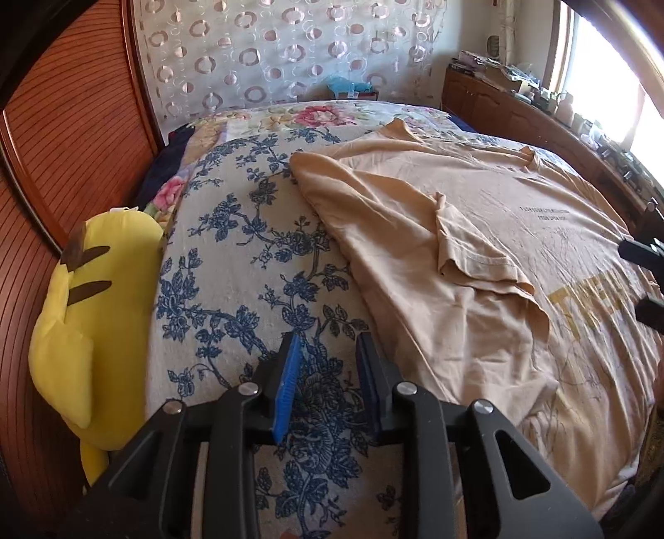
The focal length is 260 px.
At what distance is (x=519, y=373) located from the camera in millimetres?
108

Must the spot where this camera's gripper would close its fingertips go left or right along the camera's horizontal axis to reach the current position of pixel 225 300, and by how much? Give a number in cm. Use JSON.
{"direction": "left", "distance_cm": 6.3}

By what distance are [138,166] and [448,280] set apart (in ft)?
3.509

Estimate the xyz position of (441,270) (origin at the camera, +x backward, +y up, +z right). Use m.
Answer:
(-0.145, 0.003, 0.068)

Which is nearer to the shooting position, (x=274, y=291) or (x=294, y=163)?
(x=274, y=291)

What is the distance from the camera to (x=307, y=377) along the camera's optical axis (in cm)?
12.1

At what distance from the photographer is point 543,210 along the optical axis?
0.207 metres

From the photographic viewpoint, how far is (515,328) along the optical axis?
4.74 inches

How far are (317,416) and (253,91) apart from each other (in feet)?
6.766

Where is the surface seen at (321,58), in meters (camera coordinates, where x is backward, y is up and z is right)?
(-1.373, 1.600, -0.061)

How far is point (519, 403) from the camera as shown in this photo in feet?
0.322

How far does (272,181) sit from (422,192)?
0.134 m

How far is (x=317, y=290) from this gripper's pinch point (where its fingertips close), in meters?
0.033

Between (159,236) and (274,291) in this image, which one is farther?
(159,236)

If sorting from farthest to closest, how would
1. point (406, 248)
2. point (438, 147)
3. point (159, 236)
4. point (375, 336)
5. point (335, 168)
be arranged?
point (159, 236)
point (438, 147)
point (335, 168)
point (406, 248)
point (375, 336)

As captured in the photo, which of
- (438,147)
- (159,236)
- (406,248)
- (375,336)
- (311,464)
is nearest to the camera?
(311,464)

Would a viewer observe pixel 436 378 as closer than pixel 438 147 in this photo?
Yes

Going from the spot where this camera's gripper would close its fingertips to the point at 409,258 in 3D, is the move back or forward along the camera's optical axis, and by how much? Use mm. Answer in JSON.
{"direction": "forward", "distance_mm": 22}

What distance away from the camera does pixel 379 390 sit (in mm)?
77

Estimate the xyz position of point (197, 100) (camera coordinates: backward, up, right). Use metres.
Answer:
(-1.395, 1.322, -0.990)

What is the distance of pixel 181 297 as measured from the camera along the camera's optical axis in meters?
0.145

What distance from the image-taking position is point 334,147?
23.3 centimetres

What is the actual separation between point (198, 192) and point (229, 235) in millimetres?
79

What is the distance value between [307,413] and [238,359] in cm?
4.6

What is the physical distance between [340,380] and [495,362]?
0.085m

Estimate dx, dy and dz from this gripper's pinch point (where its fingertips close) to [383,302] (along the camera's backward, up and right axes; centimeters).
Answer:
(-0.1, 2.1, 2.8)

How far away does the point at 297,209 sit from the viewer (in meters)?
0.193
